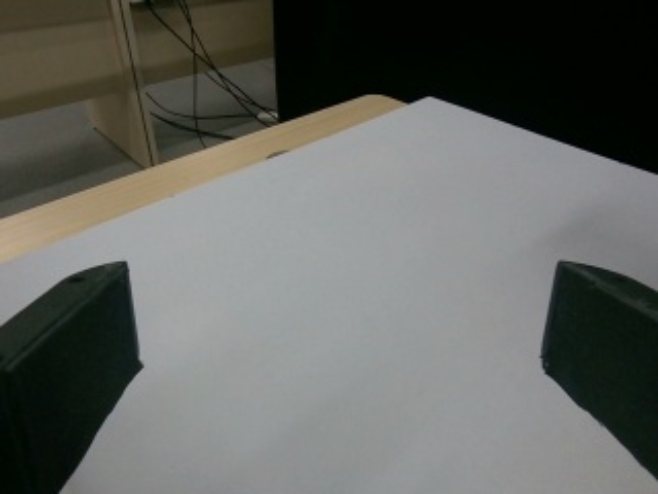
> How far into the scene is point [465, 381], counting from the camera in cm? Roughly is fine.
27
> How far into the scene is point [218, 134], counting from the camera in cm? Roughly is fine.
193
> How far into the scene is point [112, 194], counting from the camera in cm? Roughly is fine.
45
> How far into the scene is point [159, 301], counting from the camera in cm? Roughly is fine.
30
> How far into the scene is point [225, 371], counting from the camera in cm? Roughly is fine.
26
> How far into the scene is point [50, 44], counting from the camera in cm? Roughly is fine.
131
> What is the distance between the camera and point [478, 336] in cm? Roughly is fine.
30
